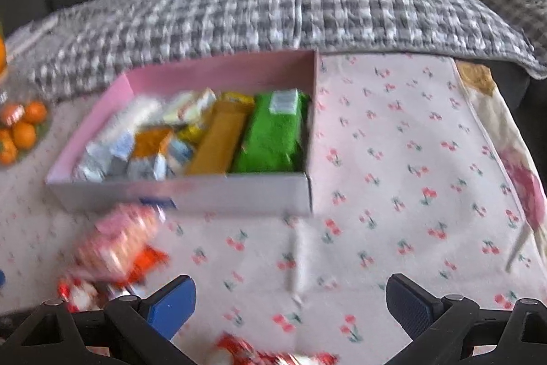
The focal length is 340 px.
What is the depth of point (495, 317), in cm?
7.6
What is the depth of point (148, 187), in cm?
24.9
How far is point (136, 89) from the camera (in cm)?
39.6
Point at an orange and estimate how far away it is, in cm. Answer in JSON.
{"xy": [22, 131], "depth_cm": 36.8}
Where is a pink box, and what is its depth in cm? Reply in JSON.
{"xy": [259, 71], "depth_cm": 37.2}
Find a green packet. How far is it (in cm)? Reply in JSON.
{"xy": [272, 142], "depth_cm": 25.6}
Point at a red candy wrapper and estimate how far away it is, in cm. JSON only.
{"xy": [234, 352], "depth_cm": 17.2}
